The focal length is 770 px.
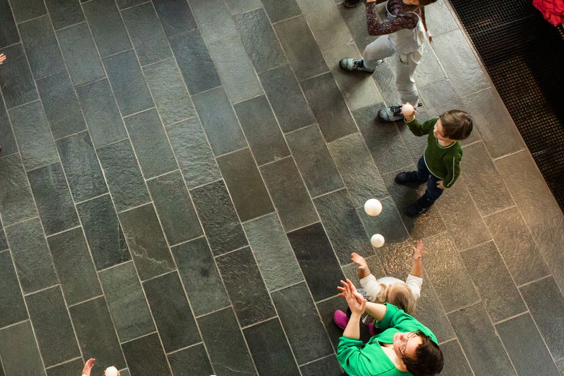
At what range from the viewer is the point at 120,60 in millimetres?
5480

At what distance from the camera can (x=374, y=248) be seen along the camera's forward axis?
5237mm

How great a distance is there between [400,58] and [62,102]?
2.34 meters

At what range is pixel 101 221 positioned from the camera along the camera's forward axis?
5052mm

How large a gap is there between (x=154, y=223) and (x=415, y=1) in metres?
2.15

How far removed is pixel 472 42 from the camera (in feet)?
19.4

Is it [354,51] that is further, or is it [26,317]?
[354,51]

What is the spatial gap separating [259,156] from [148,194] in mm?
814

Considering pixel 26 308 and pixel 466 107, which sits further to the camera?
pixel 466 107

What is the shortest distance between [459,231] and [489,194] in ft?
1.18

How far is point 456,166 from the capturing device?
467 cm

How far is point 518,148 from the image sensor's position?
5657mm

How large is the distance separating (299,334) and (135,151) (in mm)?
1611

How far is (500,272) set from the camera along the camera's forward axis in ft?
17.4

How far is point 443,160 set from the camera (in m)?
4.64

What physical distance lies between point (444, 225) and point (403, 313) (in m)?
1.32

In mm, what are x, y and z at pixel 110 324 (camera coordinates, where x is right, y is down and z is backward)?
(-1080, 856, -4830)

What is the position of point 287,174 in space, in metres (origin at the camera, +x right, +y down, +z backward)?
(0.02, -0.10, -5.35)

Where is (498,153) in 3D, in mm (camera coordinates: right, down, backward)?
(1452, -257, -5621)

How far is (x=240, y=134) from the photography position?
540 centimetres
